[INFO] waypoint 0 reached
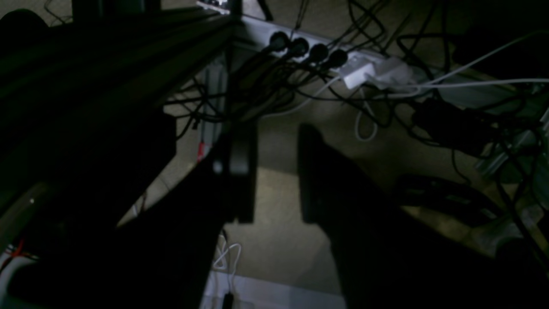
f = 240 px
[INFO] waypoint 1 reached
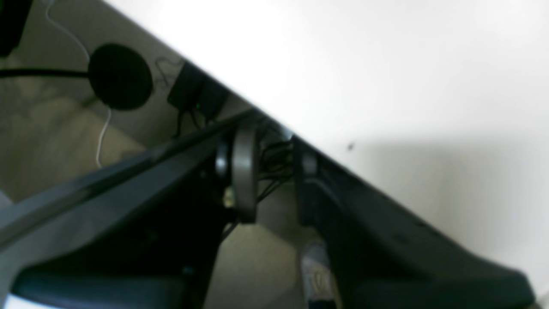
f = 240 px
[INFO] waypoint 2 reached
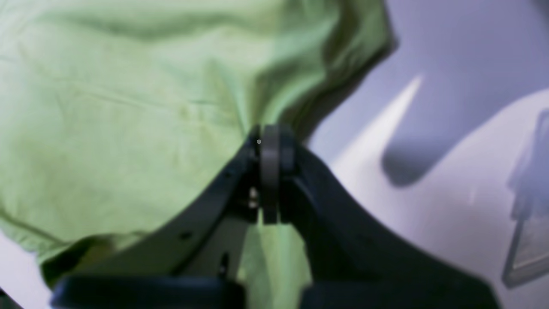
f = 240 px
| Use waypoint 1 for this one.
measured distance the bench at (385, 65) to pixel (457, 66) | 0.02 m |
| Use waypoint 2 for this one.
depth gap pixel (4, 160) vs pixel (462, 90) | 0.06 m |
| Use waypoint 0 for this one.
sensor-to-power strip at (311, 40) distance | 0.50 m |
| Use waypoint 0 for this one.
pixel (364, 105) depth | 0.59 m |
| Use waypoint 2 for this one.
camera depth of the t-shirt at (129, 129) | 0.22 m |
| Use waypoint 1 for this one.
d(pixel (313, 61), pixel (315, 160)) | 0.03 m |
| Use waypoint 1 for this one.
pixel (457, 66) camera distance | 0.07 m |
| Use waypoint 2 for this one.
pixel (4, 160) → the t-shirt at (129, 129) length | 0.14 m |
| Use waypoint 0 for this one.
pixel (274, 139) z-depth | 0.63 m |
